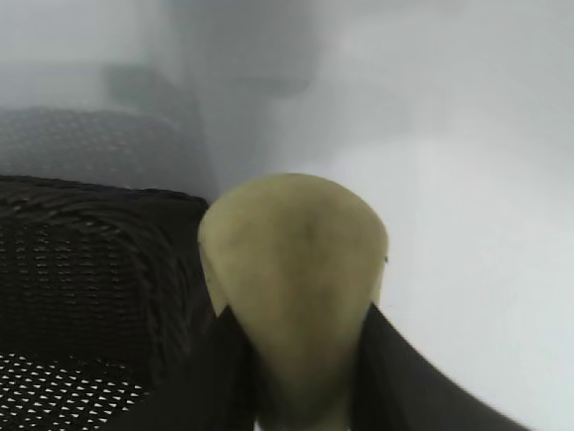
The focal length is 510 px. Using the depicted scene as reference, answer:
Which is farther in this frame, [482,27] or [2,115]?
[2,115]

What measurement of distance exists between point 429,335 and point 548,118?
4.90 inches

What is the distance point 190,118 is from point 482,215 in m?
0.171

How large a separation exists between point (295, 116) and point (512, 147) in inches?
4.39

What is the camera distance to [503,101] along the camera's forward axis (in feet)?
0.799

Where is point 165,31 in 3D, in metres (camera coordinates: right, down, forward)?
(-0.071, -0.107, 0.295)

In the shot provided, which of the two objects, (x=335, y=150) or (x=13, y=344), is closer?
(x=335, y=150)

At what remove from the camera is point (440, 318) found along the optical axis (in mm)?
272

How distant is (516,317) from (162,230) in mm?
180

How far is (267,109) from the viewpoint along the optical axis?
0.283 metres

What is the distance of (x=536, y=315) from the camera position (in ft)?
0.840

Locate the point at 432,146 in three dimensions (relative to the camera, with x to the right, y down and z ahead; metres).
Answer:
(0.074, -0.035, 0.258)

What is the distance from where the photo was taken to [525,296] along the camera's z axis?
0.256m

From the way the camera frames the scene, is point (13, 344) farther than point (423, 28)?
Yes

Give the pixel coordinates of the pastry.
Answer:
[295, 269]

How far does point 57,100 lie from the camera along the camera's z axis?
12.95 inches

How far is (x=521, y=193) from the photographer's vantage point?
0.248m

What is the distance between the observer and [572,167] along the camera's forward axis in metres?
0.239
